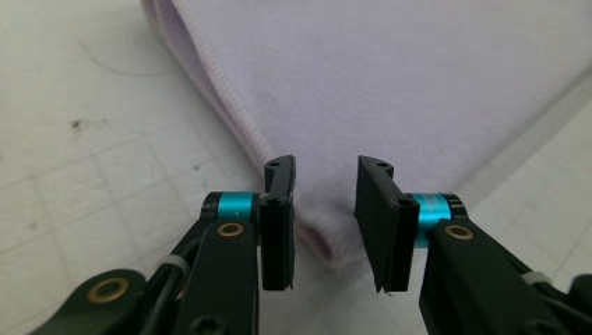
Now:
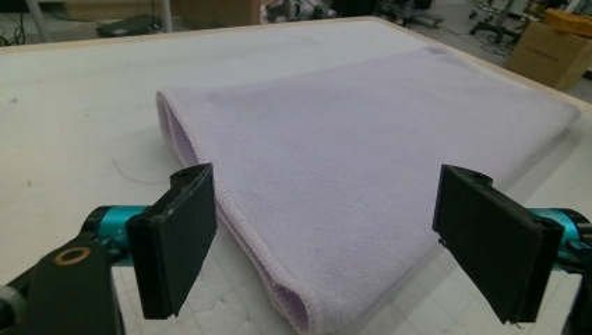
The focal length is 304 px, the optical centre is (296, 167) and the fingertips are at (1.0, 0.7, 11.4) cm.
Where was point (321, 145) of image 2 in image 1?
[345, 42]
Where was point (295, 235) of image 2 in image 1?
[317, 143]
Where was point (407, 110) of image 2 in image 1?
[444, 11]
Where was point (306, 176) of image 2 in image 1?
[329, 76]
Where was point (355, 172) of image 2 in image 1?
[386, 76]
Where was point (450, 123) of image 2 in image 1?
[493, 30]
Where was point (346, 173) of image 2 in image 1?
[376, 77]
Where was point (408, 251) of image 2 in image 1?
[452, 169]
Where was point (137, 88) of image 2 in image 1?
out of view
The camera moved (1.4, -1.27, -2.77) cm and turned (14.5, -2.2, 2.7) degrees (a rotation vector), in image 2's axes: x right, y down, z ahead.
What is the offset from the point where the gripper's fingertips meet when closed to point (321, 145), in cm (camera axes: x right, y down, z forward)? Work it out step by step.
Same point in image 1: (345, 42)
Lens distortion: small
With the camera's turn undone = (345, 42) rotated by (-14.5, 2.2, -2.7) degrees = (350, 122)
Parallax in x = 350 - 321 = 29 px
Pixels from centre = 350 - 296 = 54 px
Depth = (focal length * move right - pixels from centre * move ahead) / parallax = (304 * 1.4 - 54 * (-2.77)) / 29 = (425.6 - (-149.58)) / 29 = 575.18 / 29 = 19.8 cm
Right of the camera = (x - centre x) * depth / focal length = (321 - 296) * 19.8 / 304 = 1.6 cm
Down from the camera = (y - centre y) * depth / focal length = (145 - 167) * 19.8 / 304 = -1.4 cm
From the fingertips = (right, down, depth) - fingertips = (1.6, -1.4, 19.8) - (1.0, 0.7, 11.4) = (0.6, -2.1, 8.4) cm
Would the fingertips close on that exact spot? no
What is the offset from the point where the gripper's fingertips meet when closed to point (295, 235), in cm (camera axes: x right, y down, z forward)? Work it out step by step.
Same point in image 1: (317, 143)
Lens distortion: small
With the camera's turn undone = (317, 143) rotated by (-14.5, 2.2, -2.7) degrees = (330, 219)
Parallax in x = 330 - 295 = 35 px
Pixels from centre = 330 - 296 = 34 px
Depth = (focal length * move right - pixels from centre * move ahead) / parallax = (304 * 1.4 - 34 * (-2.77)) / 35 = (425.6 - (-94.18)) / 35 = 519.78 / 35 = 14.9 cm
Right of the camera = (x - centre x) * depth / focal length = (295 - 296) * 14.9 / 304 = 0.0 cm
Down from the camera = (y - centre y) * depth / focal length = (235 - 167) * 14.9 / 304 = 3.3 cm
From the fingertips = (right, down, depth) - fingertips = (0.0, 3.3, 14.9) - (1.0, 0.7, 11.4) = (-1.0, 2.6, 3.5) cm
Would the fingertips close on that exact spot? no
